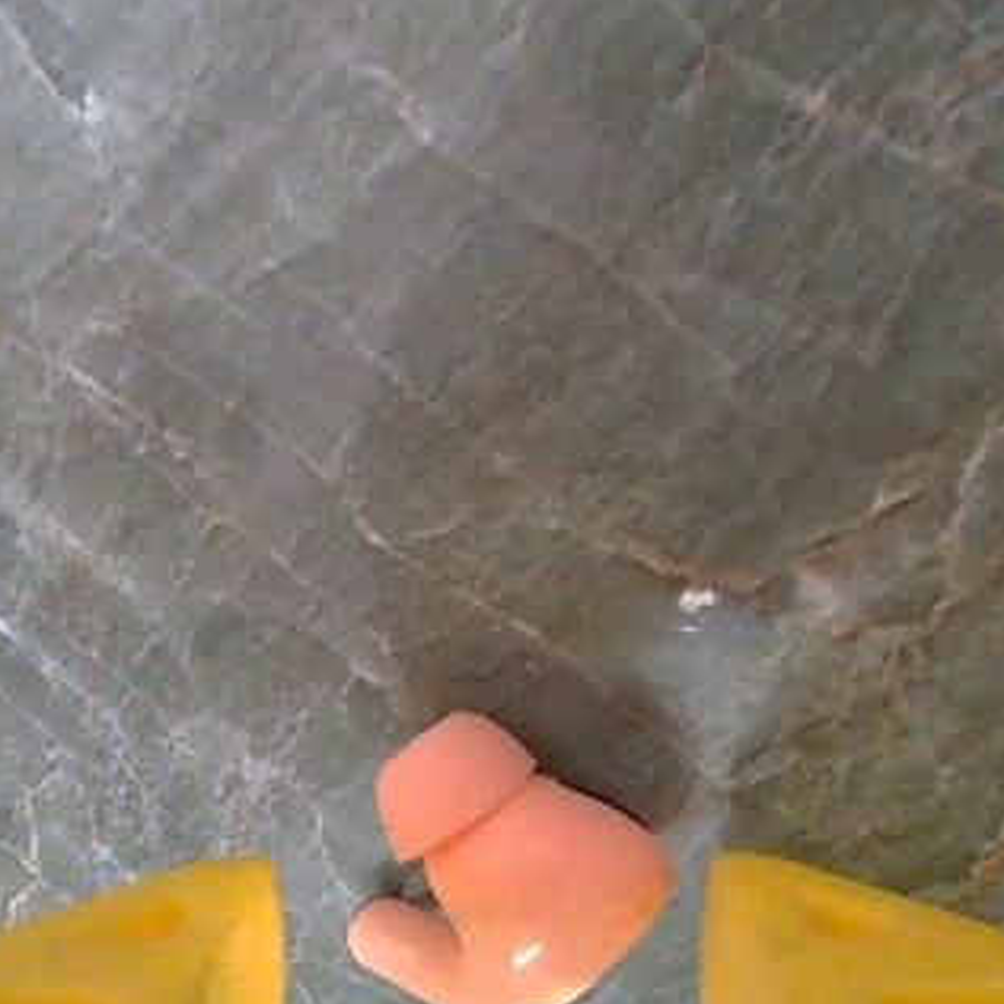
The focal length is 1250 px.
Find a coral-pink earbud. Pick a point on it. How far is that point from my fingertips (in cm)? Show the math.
Where the fingertips would meet: pixel (492, 910), depth ≈ 9.3 cm
Coral-pink earbud: pixel (521, 884), depth ≈ 9.1 cm
Ahead = object depth - fingertip depth = 9.1 - 9.3 = -0.2 cm
Right of the fingertips ≈ 0.2 cm
Down from the fingertips ≈ -0.3 cm
Total distance = sqrt(ahead^2 + right^2 + down^2) = sqrt((-0.2)^2 + 0.2^2 + (-0.3)^2) = 0.4 cm
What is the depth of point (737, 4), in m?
0.070
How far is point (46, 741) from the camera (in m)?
0.114
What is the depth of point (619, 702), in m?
0.093
